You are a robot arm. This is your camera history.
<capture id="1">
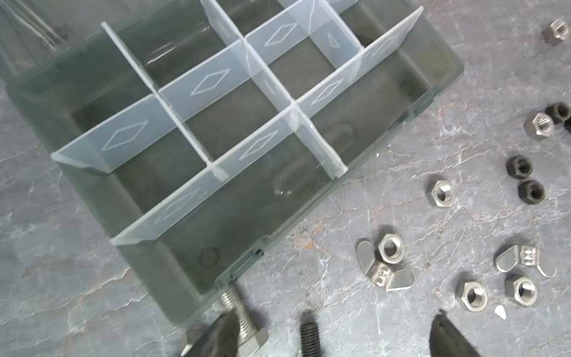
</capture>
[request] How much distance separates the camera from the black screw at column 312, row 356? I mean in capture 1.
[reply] 218 mm
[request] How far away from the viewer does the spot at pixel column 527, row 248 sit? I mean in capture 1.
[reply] 228 mm
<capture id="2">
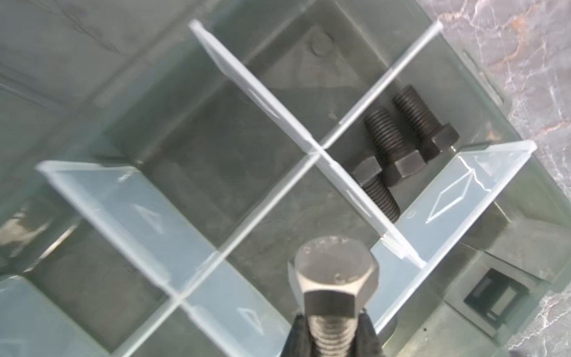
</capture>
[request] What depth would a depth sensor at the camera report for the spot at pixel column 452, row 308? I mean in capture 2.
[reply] 155 mm
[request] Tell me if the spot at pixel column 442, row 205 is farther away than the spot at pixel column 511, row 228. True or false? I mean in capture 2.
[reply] false
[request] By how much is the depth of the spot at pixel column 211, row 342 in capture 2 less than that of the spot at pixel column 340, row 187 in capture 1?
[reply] 89 mm
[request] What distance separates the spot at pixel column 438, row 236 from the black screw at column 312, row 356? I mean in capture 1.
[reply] 148 mm
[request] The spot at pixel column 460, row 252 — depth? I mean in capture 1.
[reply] 242 mm
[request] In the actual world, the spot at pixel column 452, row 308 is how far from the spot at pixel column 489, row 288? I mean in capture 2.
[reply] 25 mm
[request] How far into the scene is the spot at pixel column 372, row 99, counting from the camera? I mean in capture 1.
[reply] 266 mm
